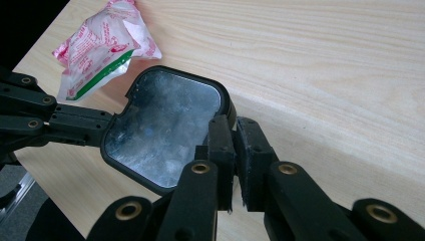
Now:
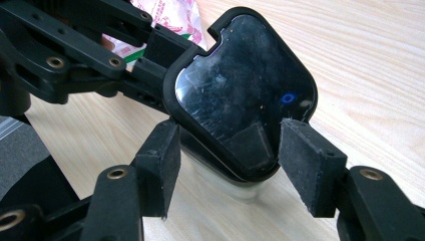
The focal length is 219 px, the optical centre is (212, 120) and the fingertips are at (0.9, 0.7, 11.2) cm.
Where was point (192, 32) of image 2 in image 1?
[138, 46]
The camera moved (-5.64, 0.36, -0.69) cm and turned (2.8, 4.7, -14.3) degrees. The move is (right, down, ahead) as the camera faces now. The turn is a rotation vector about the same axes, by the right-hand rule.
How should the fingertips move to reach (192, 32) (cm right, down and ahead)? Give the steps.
Same point in image 1: (138, 46)
Lens distortion: small
Corrected for the turn = (138, 46) rotated by (-2.8, -4.7, 14.3) degrees = (139, 37)
Shift in x = 139 - 192 = -53 px
Pixels from centre = 139 - 212 = -73 px
Depth = (focal length * move right - pixels from centre * move ahead) / shift = (219 * (-5.64) - (-73) * (-0.69)) / (-53) = (-1235.16 - 50.37) / (-53) = -1285.53 / (-53) = 24.3 cm
Right of the camera = (x - centre x) * depth / focal length = (192 - 212) * 24.3 / 219 = -2.2 cm
Down from the camera = (y - centre y) * depth / focal length = (32 - 120) * 24.3 / 219 = -9.8 cm
Offset = (right, down, depth) - fingertips = (-2.2, -9.8, 24.3) - (0.9, 0.7, 11.2) = (-3.1, -10.5, 13.1) cm
Would the fingertips close on that exact spot? no
